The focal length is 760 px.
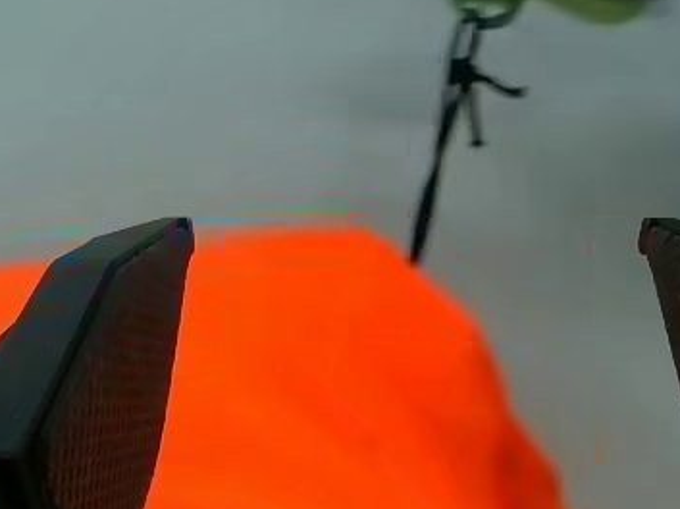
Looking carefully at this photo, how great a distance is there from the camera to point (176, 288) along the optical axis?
98mm

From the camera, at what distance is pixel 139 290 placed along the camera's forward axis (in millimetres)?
83

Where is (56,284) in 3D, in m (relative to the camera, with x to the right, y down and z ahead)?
(-0.028, 0.003, 0.075)

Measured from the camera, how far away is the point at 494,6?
8.46 inches

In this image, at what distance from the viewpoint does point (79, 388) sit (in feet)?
0.222

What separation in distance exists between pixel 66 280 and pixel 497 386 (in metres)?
0.136

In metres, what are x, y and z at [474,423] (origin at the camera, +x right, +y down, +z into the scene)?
(0.032, 0.040, 0.183)

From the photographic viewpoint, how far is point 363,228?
22.6 cm

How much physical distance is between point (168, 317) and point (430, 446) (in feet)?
0.336

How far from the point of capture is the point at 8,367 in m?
0.066

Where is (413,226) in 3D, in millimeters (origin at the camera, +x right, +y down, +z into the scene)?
(22, -8, 228)

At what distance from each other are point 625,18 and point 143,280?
0.616 feet

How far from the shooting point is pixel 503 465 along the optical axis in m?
0.177

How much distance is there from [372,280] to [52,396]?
0.490 feet

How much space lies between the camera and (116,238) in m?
0.091

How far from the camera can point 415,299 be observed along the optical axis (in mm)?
206
